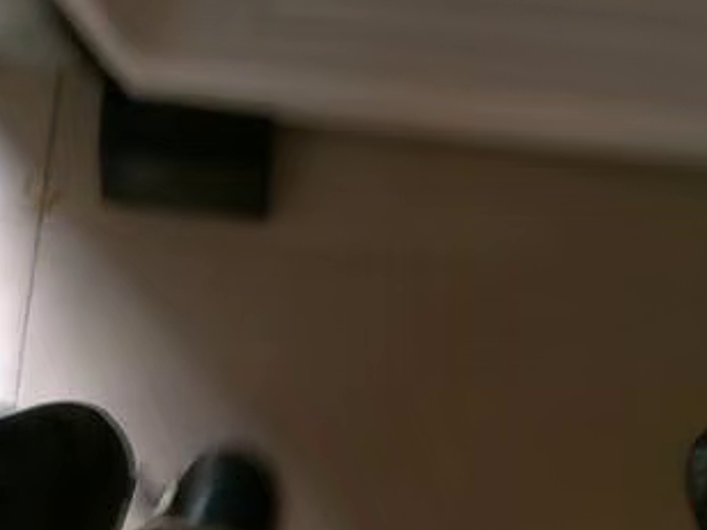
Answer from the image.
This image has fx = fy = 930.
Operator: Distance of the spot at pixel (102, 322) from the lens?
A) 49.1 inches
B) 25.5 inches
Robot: B) 25.5 inches
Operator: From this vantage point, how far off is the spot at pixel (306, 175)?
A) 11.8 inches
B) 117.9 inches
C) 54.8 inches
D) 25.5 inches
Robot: D) 25.5 inches
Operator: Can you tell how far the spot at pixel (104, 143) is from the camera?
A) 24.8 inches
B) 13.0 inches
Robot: A) 24.8 inches
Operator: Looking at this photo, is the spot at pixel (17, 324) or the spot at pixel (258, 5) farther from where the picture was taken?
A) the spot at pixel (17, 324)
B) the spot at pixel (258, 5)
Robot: A) the spot at pixel (17, 324)
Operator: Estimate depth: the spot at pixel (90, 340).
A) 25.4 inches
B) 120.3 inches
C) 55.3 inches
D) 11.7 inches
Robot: A) 25.4 inches
